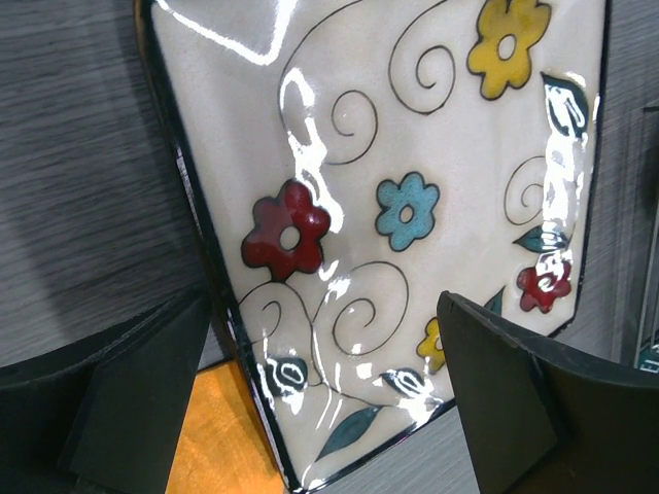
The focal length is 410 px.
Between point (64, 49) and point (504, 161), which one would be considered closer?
point (64, 49)

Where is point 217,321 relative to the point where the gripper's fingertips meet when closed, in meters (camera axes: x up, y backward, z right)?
(-0.010, -0.010, -0.041)

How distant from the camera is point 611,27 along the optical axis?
0.21 metres

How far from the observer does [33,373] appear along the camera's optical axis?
0.233 ft

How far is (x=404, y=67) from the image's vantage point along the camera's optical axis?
15.3 cm

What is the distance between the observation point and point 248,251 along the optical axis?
139mm

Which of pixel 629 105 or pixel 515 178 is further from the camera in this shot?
pixel 629 105

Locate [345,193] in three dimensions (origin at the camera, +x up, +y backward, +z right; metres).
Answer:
(0.022, -0.158, 0.006)

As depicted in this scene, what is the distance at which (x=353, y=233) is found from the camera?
0.17 metres

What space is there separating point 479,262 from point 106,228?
0.561 feet

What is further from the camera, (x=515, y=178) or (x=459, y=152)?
(x=515, y=178)

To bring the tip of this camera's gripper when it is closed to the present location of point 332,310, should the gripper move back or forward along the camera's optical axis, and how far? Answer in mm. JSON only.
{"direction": "forward", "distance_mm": 22}

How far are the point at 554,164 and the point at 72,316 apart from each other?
230mm

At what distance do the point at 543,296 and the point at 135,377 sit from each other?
0.23 meters

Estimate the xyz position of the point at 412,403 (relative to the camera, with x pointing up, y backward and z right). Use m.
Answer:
(-0.081, -0.211, 0.043)

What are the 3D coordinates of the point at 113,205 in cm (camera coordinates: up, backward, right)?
(1.4, -12.9, -7.0)

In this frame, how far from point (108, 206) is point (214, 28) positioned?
64mm

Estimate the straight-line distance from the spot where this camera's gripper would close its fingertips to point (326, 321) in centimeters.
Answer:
2.5

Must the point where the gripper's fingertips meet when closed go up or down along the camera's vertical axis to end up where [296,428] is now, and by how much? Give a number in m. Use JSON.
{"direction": "down", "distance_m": 0.060}

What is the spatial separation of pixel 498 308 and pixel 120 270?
0.19m

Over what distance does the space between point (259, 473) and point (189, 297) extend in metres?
0.10

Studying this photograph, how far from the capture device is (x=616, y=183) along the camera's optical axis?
0.27m

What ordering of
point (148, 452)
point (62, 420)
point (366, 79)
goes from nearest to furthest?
point (62, 420) < point (148, 452) < point (366, 79)

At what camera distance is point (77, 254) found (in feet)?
0.42

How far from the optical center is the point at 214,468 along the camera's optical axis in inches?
6.29

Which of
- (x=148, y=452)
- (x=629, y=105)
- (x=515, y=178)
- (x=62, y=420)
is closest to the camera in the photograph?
(x=62, y=420)

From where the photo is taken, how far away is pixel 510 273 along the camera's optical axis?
0.23m
